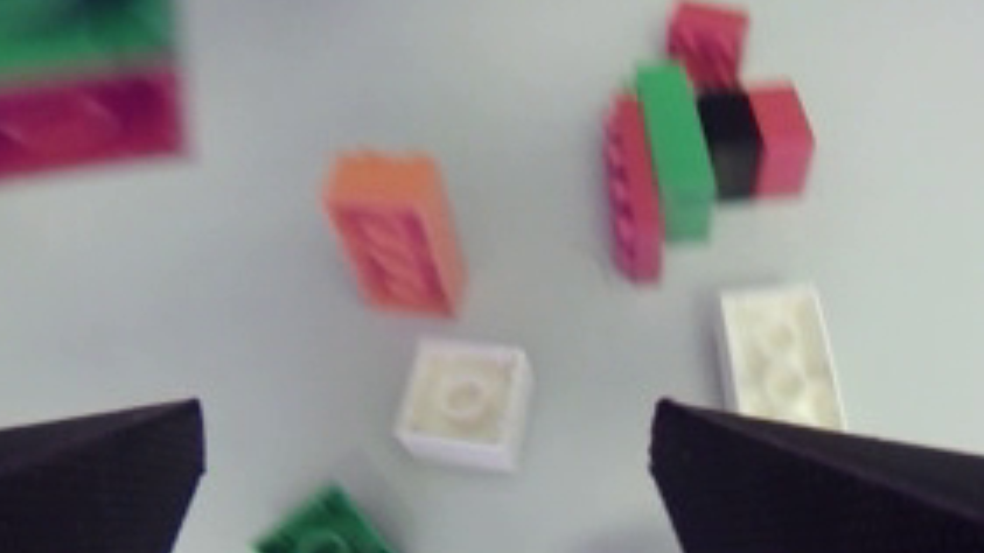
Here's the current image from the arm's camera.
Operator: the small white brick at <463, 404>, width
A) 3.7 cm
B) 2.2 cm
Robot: A)
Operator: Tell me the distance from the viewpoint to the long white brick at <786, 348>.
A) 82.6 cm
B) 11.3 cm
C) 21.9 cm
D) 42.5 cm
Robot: C)
